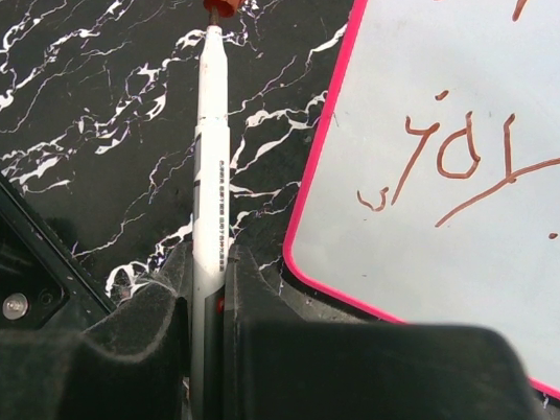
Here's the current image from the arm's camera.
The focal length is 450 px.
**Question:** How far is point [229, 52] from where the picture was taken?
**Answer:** 402 mm.

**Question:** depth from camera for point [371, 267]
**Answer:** 287 mm.

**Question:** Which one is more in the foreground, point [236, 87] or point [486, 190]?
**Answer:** Point [486, 190].

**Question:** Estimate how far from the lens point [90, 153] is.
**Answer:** 373 mm.

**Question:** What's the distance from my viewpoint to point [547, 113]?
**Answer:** 211 mm.

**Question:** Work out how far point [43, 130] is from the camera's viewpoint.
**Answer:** 382 mm.

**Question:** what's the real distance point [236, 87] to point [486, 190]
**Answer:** 229 mm.

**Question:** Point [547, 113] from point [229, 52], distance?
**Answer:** 270 mm.

